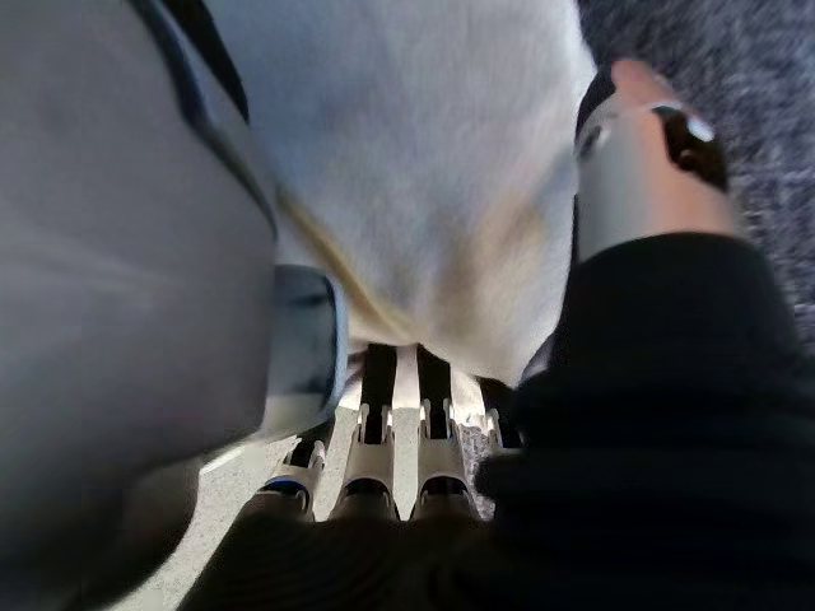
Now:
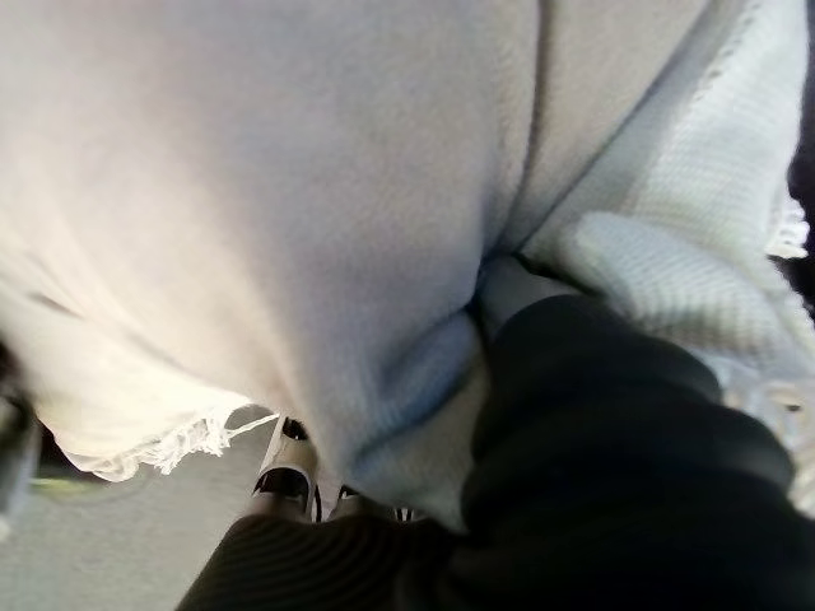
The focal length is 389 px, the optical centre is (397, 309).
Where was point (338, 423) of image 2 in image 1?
moved
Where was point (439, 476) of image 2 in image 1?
moved
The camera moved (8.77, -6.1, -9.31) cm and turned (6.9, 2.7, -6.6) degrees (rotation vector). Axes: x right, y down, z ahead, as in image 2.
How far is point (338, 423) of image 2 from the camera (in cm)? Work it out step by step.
In image 1: it moved, so can't triangulate
Depth by eye ≈ 6.7 cm
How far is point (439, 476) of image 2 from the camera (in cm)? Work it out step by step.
In image 1: it moved, so can't triangulate
Depth by eye ≈ 6.4 cm
